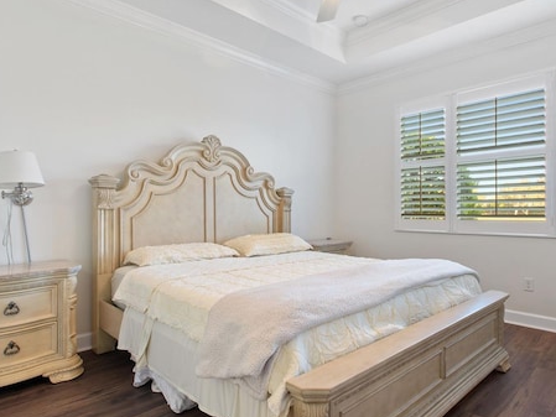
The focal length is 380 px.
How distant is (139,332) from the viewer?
7.86 ft

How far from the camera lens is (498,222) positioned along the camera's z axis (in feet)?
12.0

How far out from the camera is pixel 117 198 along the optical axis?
3051 mm

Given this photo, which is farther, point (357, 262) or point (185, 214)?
point (185, 214)

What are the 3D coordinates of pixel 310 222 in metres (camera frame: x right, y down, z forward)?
(0.41, 0.17, 4.80)

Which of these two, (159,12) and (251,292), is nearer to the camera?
(251,292)

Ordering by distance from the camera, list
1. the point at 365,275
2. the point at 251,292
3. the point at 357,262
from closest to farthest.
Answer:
the point at 251,292 < the point at 365,275 < the point at 357,262

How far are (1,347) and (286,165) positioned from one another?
3.16m

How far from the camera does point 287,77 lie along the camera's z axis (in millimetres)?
4547

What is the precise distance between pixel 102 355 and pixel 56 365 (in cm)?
48

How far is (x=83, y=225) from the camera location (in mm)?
3044

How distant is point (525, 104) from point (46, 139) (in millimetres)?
4116

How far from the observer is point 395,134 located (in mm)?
4484

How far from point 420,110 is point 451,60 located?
59 cm

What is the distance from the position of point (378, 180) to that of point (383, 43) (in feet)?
5.10

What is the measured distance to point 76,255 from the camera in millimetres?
3006

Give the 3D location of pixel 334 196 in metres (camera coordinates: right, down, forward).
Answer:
(0.78, -0.17, 5.14)

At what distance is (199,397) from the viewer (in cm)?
186

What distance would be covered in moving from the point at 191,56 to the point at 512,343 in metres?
3.81

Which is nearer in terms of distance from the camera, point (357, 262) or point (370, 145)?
point (357, 262)

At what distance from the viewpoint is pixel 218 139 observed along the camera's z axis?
12.3ft

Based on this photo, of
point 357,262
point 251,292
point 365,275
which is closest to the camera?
point 251,292

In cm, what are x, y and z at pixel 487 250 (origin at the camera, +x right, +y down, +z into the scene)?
(210, 42, 374)
